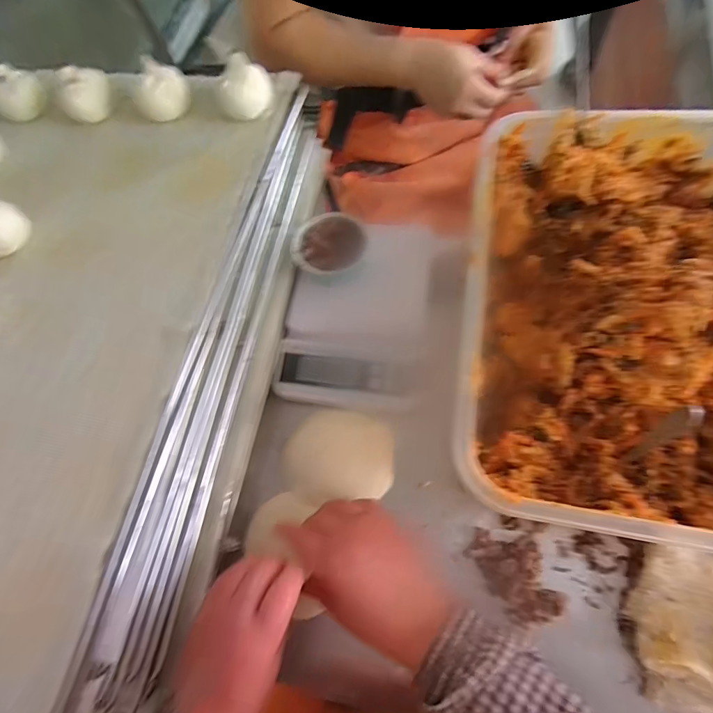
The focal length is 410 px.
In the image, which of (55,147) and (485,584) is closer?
(485,584)

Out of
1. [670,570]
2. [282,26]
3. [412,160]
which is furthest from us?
[412,160]

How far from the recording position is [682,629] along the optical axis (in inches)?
12.35

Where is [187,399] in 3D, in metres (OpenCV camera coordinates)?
(-0.141, 0.036, 0.342)

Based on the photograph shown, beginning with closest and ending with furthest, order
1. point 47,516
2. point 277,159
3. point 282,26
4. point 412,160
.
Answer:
point 47,516, point 277,159, point 282,26, point 412,160

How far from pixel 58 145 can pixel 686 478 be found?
664mm

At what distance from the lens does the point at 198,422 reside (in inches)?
13.88

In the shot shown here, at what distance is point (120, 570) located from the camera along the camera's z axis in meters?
0.286

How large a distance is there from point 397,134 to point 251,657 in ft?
2.217

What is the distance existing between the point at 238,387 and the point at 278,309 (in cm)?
10.1

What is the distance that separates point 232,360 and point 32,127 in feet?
1.240

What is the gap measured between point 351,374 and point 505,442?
0.172 m

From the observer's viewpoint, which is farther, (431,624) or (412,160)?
(412,160)

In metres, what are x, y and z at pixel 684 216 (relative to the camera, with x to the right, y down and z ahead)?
(0.308, -0.132, 0.384)

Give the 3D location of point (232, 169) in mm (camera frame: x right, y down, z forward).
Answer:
(-130, -196, 429)

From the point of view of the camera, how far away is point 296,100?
1.528 ft

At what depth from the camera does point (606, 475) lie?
1.000ft

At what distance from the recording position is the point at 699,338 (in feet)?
0.959

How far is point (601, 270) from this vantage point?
0.347m

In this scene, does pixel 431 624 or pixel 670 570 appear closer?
pixel 431 624

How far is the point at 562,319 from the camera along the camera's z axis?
1.146ft

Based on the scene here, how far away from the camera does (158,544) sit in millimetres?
317

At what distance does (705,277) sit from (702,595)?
24.8cm
